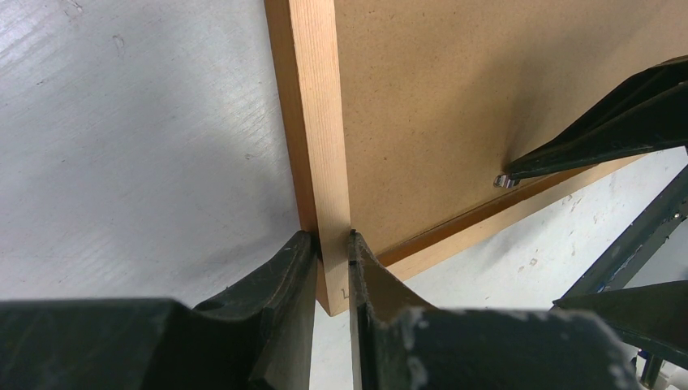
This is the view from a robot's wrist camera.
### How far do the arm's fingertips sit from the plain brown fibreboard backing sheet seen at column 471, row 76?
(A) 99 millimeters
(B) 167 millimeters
A

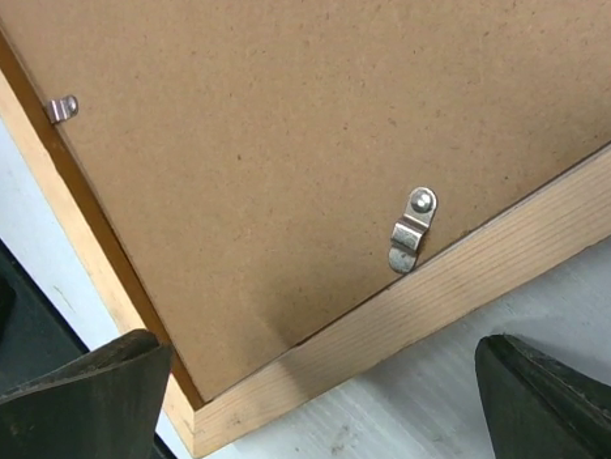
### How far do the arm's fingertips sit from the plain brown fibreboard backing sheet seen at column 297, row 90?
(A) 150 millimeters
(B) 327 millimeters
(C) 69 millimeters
C

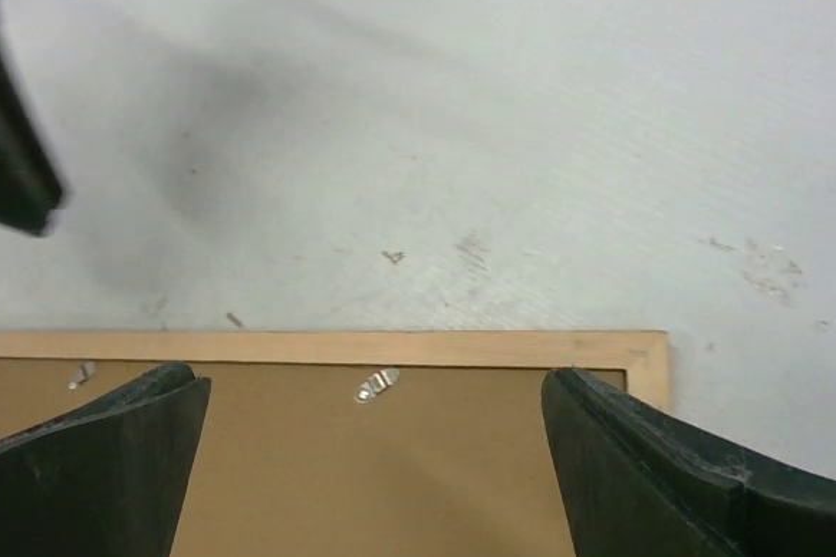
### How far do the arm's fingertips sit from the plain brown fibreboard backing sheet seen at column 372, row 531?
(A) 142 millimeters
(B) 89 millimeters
A

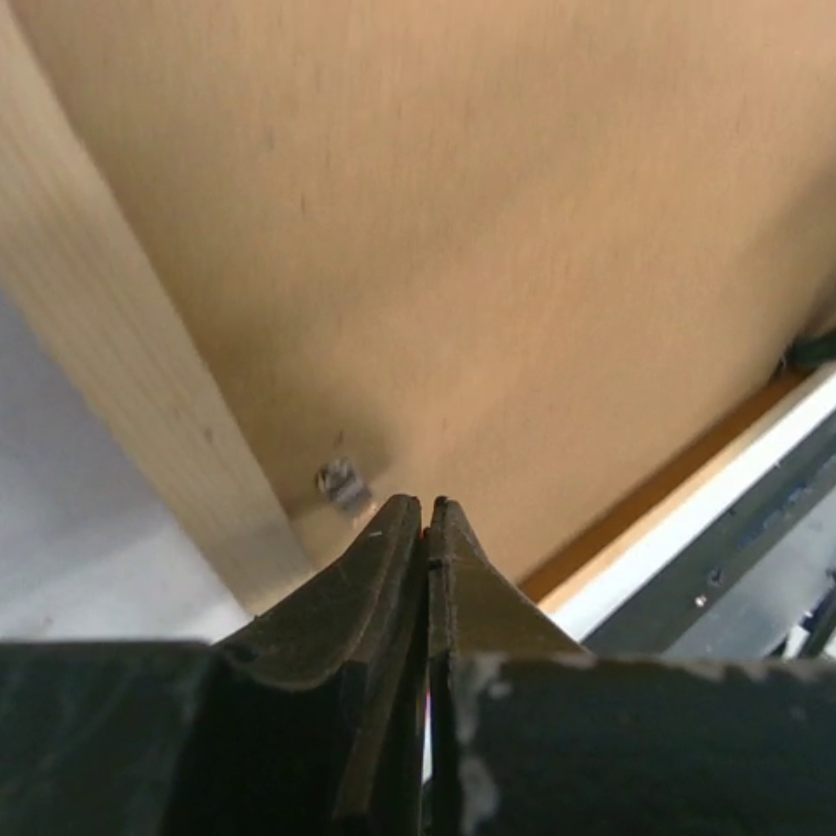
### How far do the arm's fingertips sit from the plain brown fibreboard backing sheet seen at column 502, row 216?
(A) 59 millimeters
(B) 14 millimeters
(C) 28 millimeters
A

